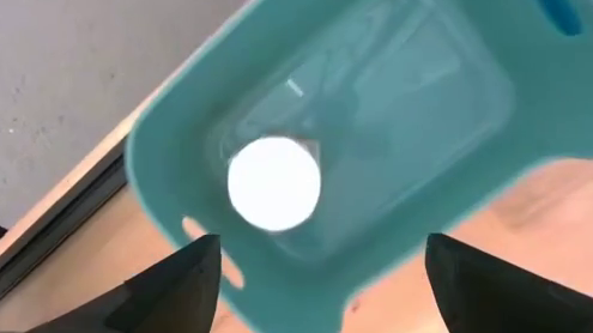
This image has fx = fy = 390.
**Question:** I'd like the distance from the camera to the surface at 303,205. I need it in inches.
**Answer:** 7.3 in

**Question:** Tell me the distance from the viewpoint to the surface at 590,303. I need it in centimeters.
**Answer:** 6.5 cm

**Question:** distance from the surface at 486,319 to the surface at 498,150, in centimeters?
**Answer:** 16.9 cm

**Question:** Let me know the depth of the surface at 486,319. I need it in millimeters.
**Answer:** 78 mm

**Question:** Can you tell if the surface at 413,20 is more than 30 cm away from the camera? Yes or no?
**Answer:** No

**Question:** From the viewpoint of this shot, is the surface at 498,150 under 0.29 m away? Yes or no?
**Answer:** Yes

